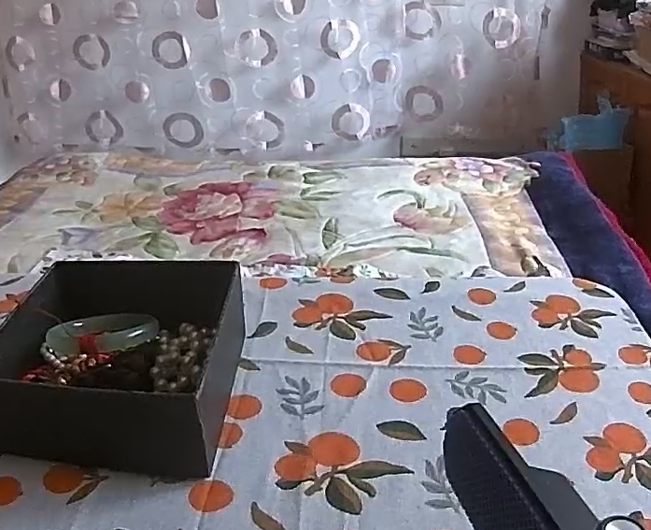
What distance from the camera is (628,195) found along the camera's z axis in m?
1.763

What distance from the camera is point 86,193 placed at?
1.296 meters

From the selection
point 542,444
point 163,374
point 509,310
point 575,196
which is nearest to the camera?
point 542,444

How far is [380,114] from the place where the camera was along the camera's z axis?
2.153 m

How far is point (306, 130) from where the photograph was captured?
2180 mm

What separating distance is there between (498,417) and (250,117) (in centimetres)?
199.3

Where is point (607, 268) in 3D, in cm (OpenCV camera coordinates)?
(52.8, 0.9, 97.9)

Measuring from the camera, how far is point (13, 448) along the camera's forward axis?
0.870 feet

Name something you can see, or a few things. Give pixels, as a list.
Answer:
- pale green bangle [104, 334]

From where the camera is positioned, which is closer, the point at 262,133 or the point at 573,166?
the point at 573,166

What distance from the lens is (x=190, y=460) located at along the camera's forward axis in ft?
0.849

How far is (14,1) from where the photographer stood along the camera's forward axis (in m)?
1.875

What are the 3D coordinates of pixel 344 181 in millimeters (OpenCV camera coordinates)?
(46, -195, 1355)

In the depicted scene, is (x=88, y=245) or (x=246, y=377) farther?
(x=88, y=245)

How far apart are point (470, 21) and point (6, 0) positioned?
5.964ft

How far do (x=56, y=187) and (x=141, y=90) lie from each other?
93.8cm

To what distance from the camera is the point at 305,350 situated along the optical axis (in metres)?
0.365
